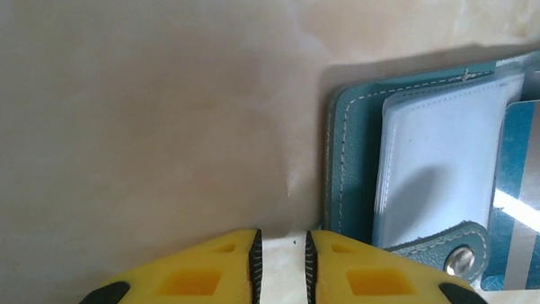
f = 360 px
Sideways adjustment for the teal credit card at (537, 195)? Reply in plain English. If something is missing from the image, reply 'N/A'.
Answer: 9.0 cm right to line up with the teal credit card at (537, 195).
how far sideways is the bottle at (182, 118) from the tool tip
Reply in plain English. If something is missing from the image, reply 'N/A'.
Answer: N/A
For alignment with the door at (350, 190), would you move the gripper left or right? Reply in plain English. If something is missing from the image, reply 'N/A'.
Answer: N/A
